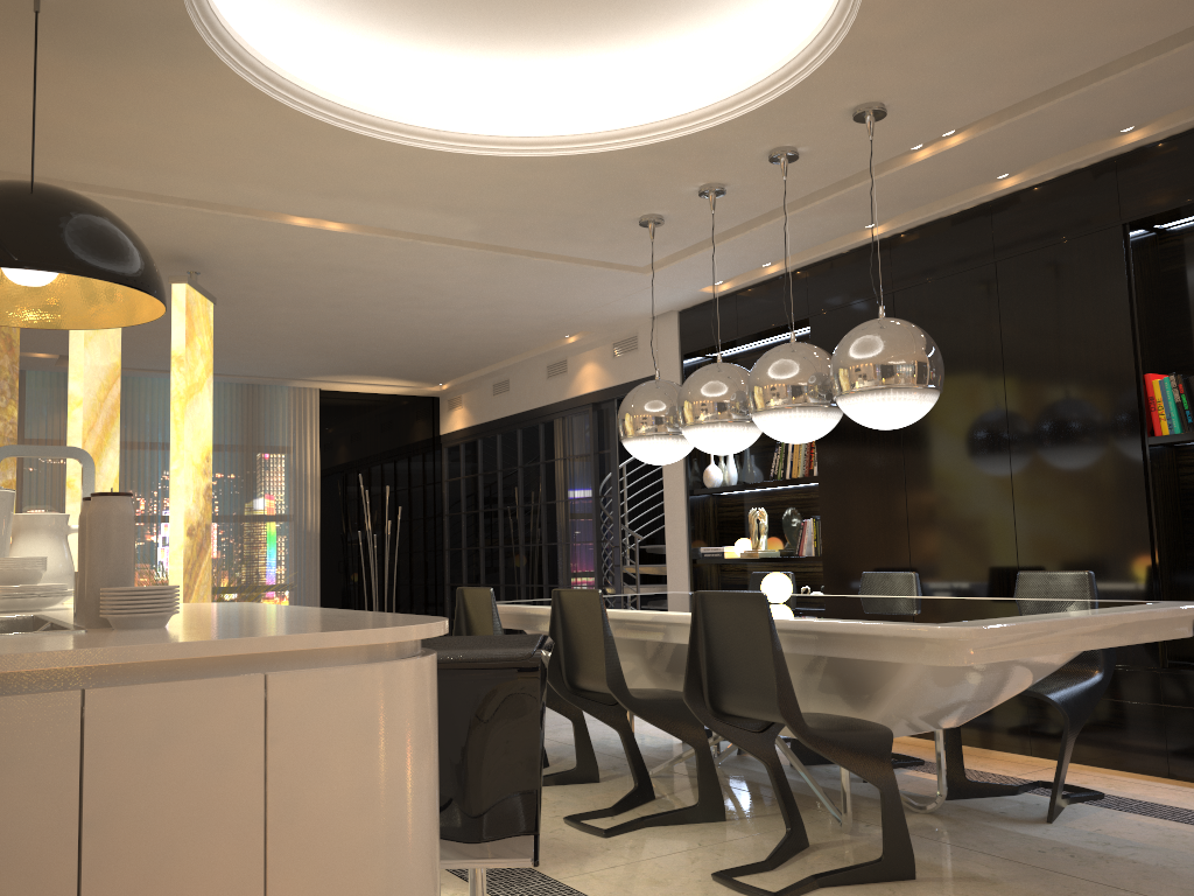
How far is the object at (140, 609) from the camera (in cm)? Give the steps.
Edge pixels: (99, 608), (180, 605)
Actual size ~ 12.3 cm
Size in the image = sqrt((180 - 99)**2 + (608 - 605)**2) = 81 px
Focal length ~ 1030 px
Distance = focal length * actual size / size in the image = 1030 * 12.3 / 81 = 156.4 cm
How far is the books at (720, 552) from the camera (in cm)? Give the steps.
Edge pixels: (699, 553), (740, 553)
Actual size ~ 26.6 cm
Size in the image = 740 - 699 = 41 px
Distance = focal length * actual size / size in the image = 1030 * 26.6 / 41 = 668.2 cm
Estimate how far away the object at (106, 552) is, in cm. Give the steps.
Edge pixels: (109, 491), (107, 626)
Actual size ~ 21.3 cm
Size in the image = sqrt((109 - 107)**2 + (626 - 491)**2) = 135 px
Distance = focal length * actual size / size in the image = 1030 * 21.3 / 135 = 162.5 cm
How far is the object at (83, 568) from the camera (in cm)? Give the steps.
Edge pixels: (85, 496), (79, 625)
Actual size ~ 21.4 cm
Size in the image = sqrt((85 - 79)**2 + (625 - 496)**2) = 129 px
Distance = focal length * actual size / size in the image = 1030 * 21.4 / 129 = 170.9 cm
